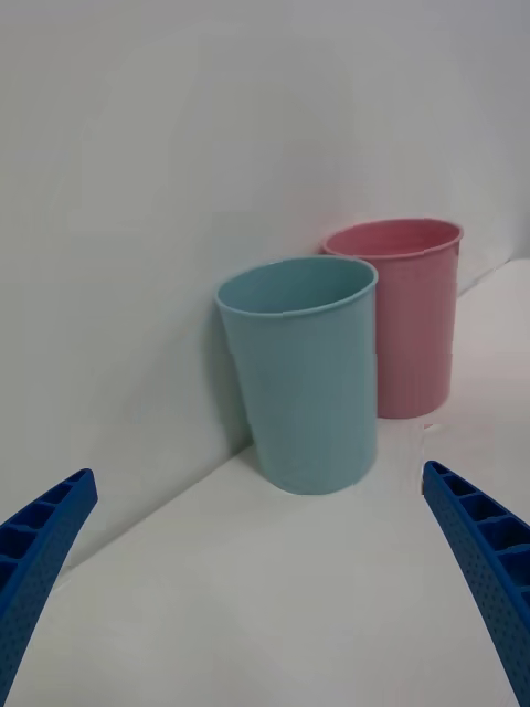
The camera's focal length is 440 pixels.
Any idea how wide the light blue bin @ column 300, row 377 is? around 6 inches
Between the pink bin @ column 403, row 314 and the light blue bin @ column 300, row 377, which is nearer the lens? the light blue bin
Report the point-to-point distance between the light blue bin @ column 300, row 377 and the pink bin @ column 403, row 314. around 7 inches
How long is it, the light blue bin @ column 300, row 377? around 11 inches
